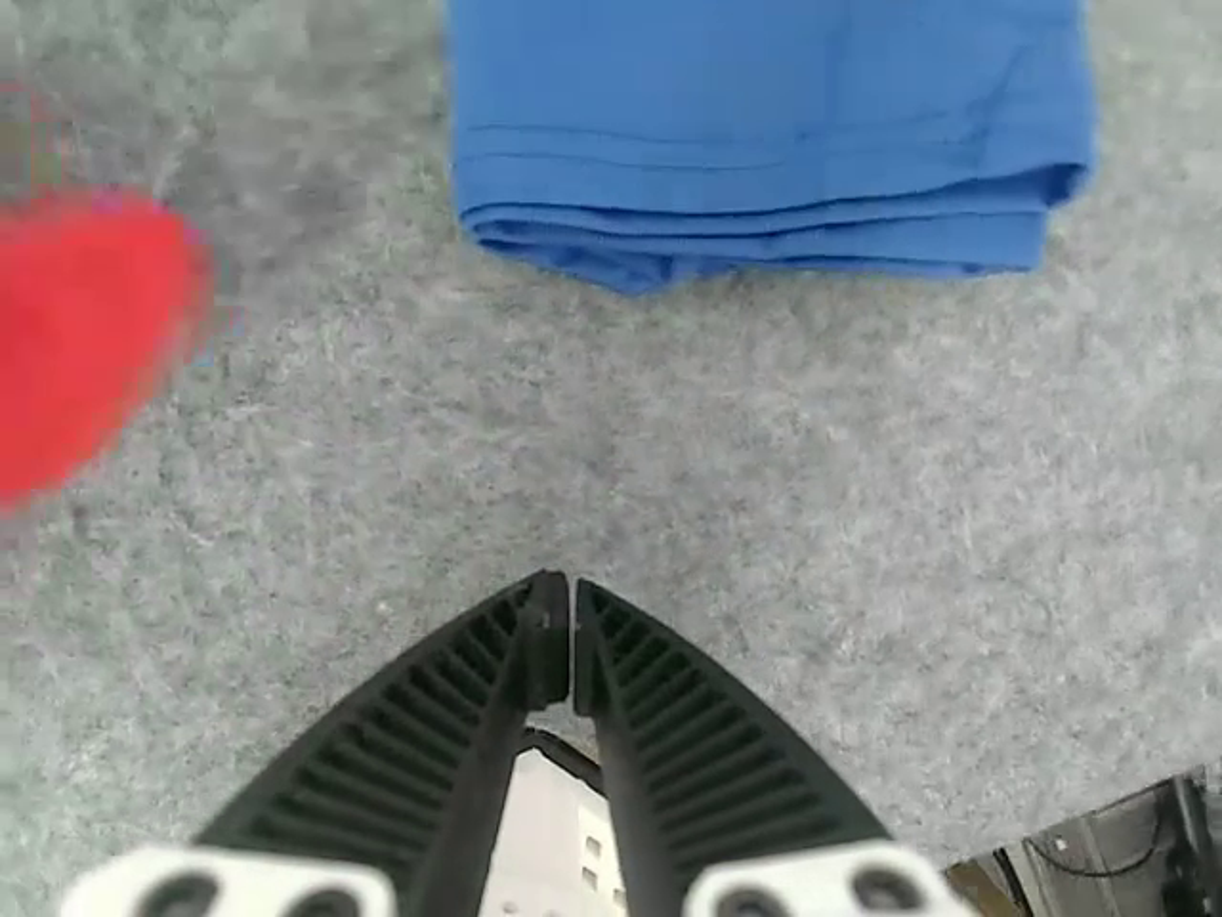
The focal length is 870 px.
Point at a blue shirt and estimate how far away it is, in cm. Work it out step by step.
Position in the image: (764, 115)
Edge pixels: (451, 146), (1095, 146)
Apparent size = 1095 - 451 = 644 px
Actual size ≈ 13.6 cm
Distance = focal length · actual size / apparent size = 870 · 13.6 / 644 = 18.4 cm
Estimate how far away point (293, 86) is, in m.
0.213
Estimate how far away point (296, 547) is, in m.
0.231
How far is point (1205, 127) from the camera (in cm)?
22.5
